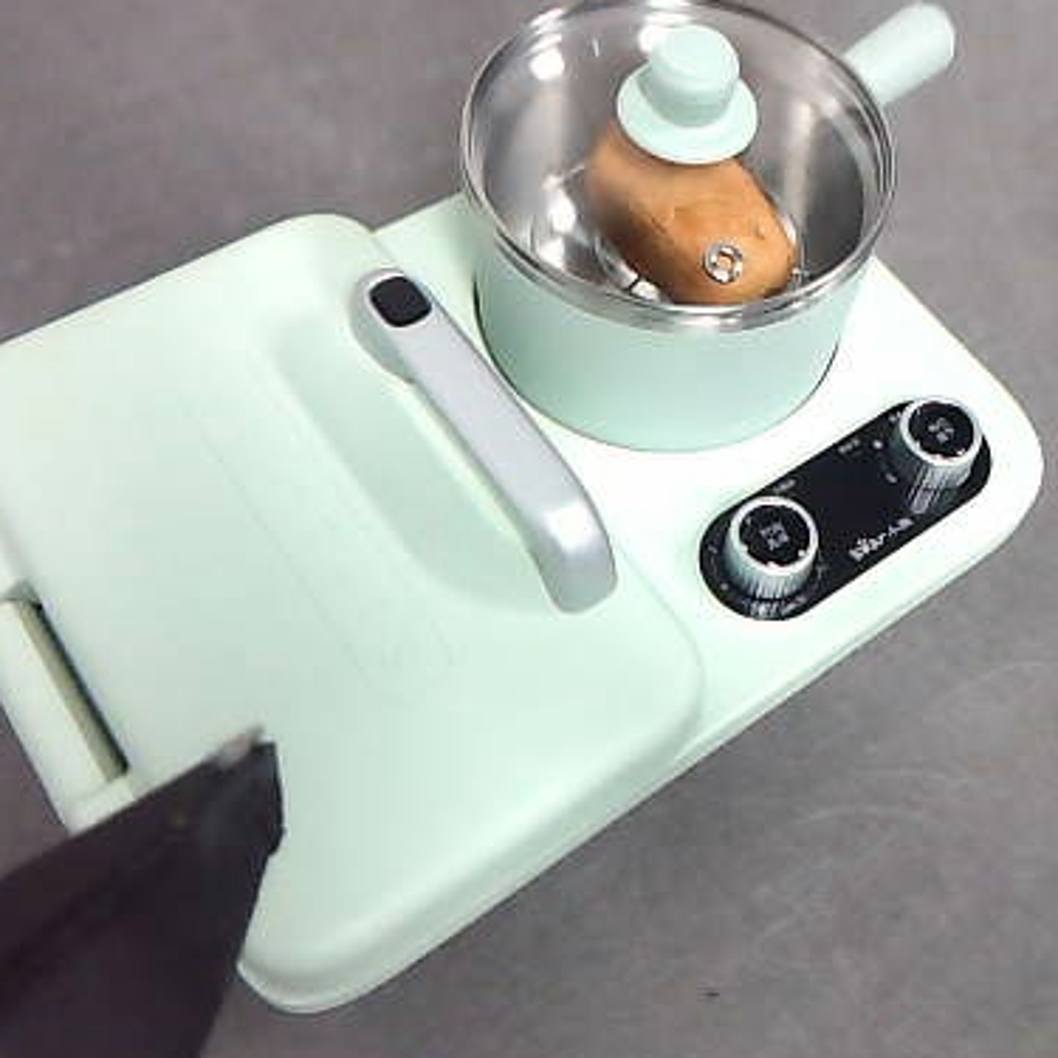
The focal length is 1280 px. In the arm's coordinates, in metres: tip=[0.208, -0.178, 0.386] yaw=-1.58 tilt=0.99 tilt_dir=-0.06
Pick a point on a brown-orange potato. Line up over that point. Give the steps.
Brown-orange potato: pixel (695, 218)
Where the gripper would land: below the image
Error right in the image ≈ 0.007 m
Error up in the image ≈ 0.288 m
Image right, in the arm's axes = (cos(yaw), sin(yaw)) = (cos(-1.58), sin(-1.58)) = (-0.009, -1.000)
Image up, in the arm's axes = (-sin(yaw), cos(yaw)) = (1.000, -0.009)
Move = error right · image right + error up · image up = 0.007 · (-0.009, -1.000) + 0.288 · (1.000, -0.009) = (0.288, -0.010) m
Goal = tip + move = (0.208, -0.178) + (0.288, -0.010) = (0.496, -0.188) m
Distance to move = √(0.288² + (-0.010)²) = 0.288 m
Lined up before the move (within 0.02 m)? 0.288 ≥ 0.02, so no
